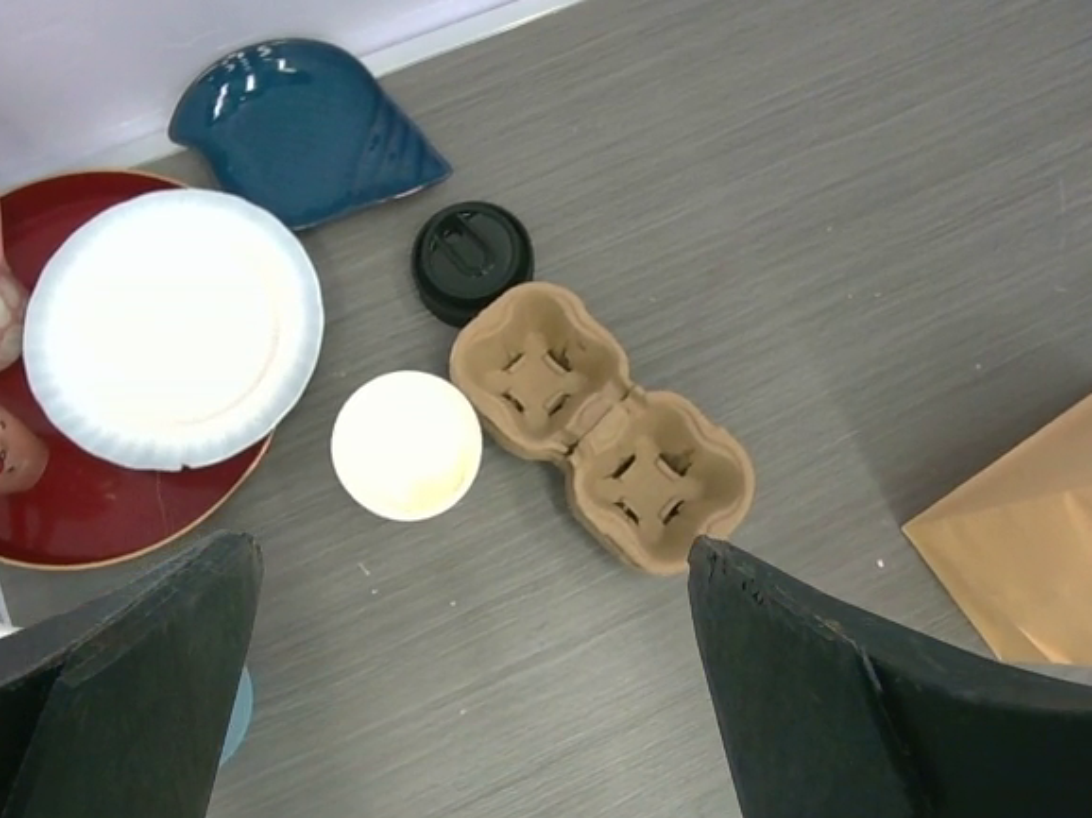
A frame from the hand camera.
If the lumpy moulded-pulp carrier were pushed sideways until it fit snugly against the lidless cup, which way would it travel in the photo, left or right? left
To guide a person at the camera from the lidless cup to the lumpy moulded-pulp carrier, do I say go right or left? right
